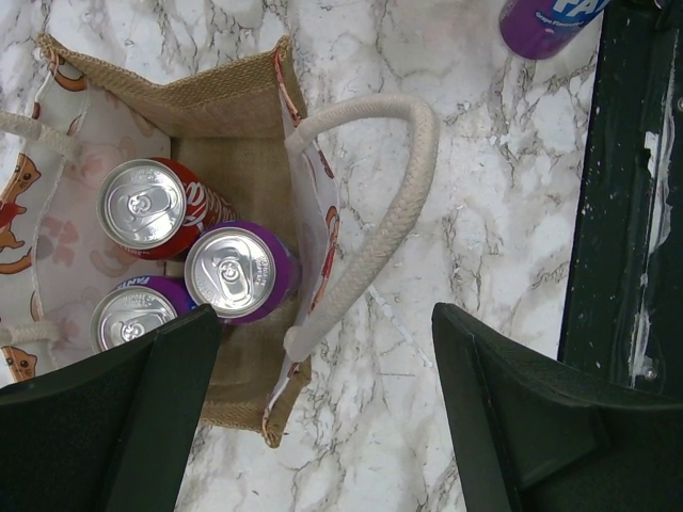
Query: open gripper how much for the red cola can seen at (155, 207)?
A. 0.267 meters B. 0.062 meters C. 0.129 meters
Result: B.
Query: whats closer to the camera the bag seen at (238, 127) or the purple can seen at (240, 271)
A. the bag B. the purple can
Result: B.
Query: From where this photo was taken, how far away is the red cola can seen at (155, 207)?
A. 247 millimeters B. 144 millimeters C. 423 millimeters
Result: A.
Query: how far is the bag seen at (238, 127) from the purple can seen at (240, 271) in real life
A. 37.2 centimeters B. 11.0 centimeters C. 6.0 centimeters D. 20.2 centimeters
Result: B.
